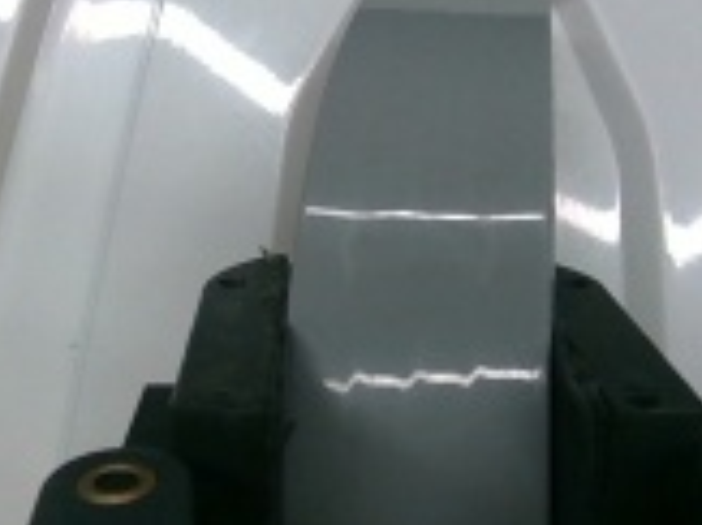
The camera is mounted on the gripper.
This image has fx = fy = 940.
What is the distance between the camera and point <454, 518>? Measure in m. 0.084 metres
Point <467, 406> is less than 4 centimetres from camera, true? no
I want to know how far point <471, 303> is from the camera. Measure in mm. 90 millimetres
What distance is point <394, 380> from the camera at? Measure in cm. 8.7 centimetres
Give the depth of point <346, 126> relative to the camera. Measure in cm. 10.6 centimetres
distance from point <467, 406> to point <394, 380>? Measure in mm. 7 millimetres
